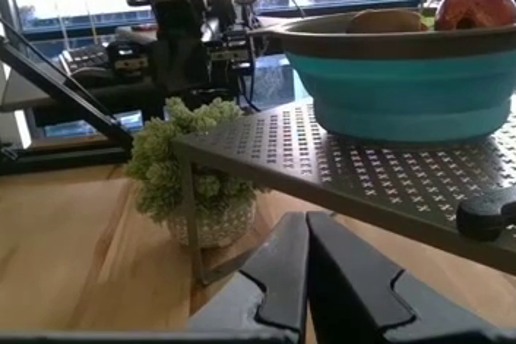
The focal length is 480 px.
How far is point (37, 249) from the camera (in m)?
0.50
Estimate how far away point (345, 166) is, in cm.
29.7
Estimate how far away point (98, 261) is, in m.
0.47
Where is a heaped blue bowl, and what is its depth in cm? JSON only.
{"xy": [401, 87], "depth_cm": 27.5}
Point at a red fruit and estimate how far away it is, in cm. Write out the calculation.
Pixel: (480, 6)
Edges: (438, 9), (515, 4)
Apparent span = √((515 - 438)² + (9 - 4)²) = 77 px
Actual span ≈ 4.2 cm
Depth = focal length × actual span / apparent span = 480 × 4.2 / 77 = 26.2 cm
